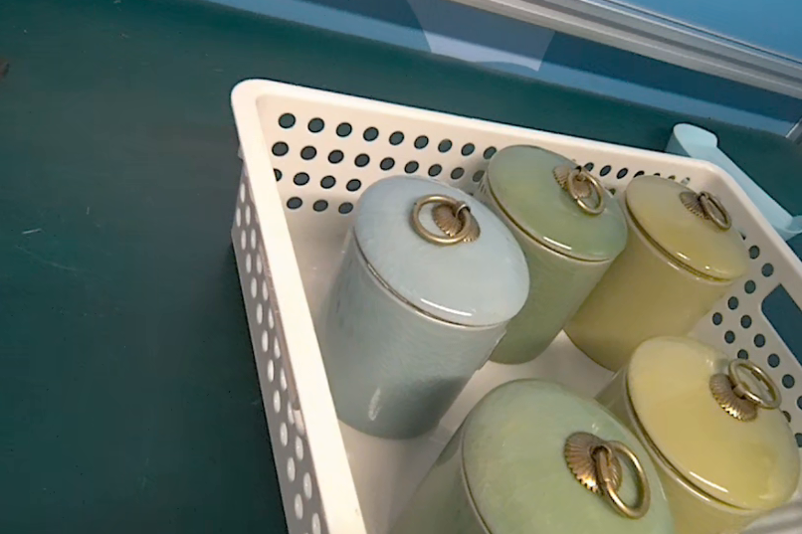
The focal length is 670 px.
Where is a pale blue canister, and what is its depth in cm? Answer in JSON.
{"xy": [427, 297], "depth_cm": 24.6}
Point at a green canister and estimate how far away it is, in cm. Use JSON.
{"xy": [566, 223], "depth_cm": 30.7}
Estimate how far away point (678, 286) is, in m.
0.342
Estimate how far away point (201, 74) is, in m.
0.422
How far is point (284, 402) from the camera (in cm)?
25.1
